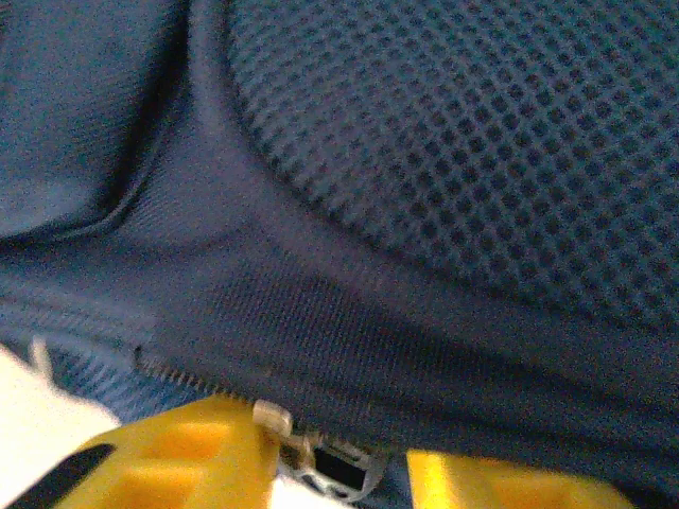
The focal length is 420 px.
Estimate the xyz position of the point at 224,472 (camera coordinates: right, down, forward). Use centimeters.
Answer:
(-1.6, 3.0, 5.7)

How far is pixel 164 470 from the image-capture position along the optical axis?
0.058 metres

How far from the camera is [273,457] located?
66 mm

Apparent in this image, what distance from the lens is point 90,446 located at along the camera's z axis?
0.199 feet

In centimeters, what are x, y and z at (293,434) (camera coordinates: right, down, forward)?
(-0.7, 3.0, 6.9)

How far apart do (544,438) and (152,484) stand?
0.060 meters

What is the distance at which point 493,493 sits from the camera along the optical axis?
57mm

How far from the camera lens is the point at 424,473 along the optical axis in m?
0.059

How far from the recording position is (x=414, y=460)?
2.49 inches

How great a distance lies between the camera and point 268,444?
0.219ft

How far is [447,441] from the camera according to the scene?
6.3cm

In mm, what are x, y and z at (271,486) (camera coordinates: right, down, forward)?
(-10, 35, 62)

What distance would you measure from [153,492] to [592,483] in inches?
2.36

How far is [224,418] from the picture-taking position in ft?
0.238
